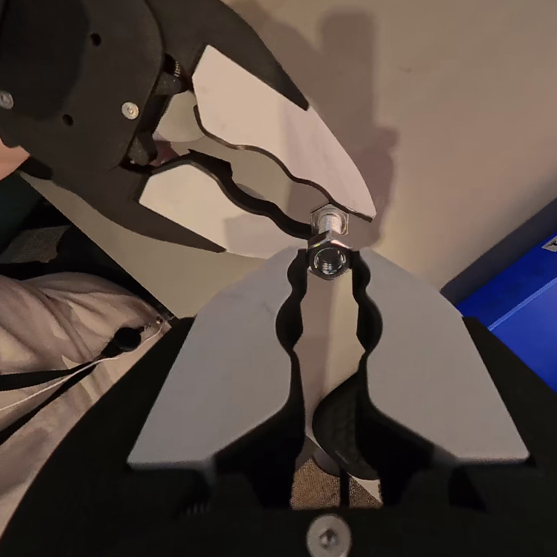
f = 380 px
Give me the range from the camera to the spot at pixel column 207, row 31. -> 0.136 m.
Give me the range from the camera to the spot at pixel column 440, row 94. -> 0.344 m.
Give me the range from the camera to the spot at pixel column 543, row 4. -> 0.305 m.
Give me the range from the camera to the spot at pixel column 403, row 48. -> 0.340 m.
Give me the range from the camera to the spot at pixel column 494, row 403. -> 0.068 m.
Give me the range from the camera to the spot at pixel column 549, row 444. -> 0.060 m.
